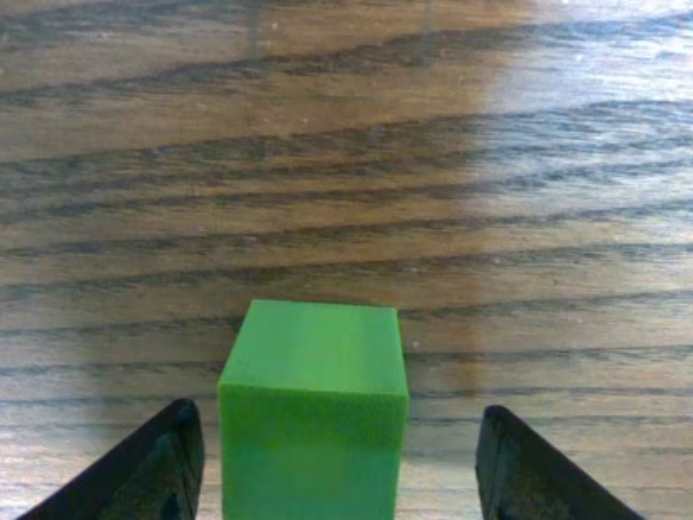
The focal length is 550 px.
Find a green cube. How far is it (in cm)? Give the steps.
Position in the image: (314, 395)
Endpoints: (219, 410), (404, 422)
Span in pixels = sqrt((404 - 219)^2 + (422 - 410)^2) = 185 px
Actual span: about 2.6 cm
Depth = focal length * actual span / span in pixels = 550 * 2.6 / 185 = 7.7 cm
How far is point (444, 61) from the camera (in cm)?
8.2
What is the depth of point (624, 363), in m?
0.101
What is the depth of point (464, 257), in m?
0.094
